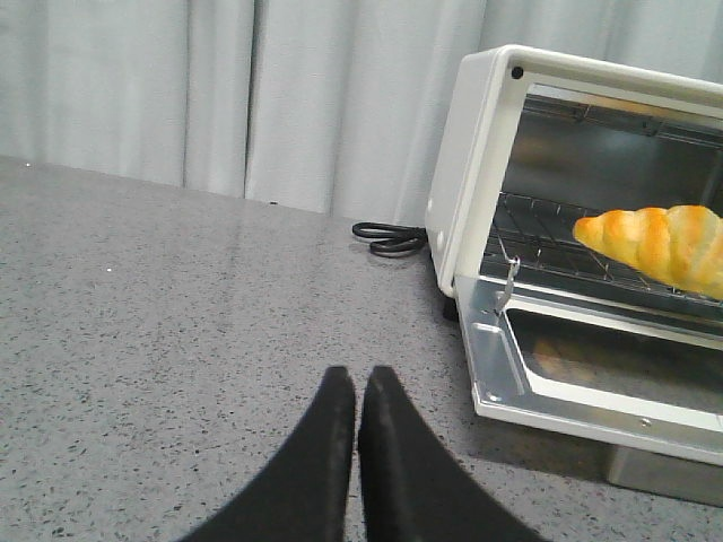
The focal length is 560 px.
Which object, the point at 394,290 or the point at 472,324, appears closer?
the point at 472,324

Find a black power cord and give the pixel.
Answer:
[390, 238]

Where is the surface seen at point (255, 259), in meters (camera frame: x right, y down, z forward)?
(-0.094, 0.009, 0.489)

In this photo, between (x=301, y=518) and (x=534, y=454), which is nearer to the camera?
(x=301, y=518)

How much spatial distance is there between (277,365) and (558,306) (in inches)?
7.91

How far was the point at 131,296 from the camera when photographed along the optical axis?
1.247ft

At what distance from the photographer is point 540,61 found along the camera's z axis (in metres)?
0.36

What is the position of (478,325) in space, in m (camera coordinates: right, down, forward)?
(0.071, 0.047, 0.341)

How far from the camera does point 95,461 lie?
23.5 centimetres

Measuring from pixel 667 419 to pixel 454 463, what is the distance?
252mm

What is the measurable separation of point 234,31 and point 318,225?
0.758 feet

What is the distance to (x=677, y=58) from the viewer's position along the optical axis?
618 millimetres

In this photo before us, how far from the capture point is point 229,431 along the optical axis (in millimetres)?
267

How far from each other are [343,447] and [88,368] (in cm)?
25.8

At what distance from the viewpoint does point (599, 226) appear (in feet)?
1.28

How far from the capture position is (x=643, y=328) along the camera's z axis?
1.273 feet

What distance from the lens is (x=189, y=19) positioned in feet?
2.04

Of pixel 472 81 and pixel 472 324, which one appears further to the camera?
pixel 472 81
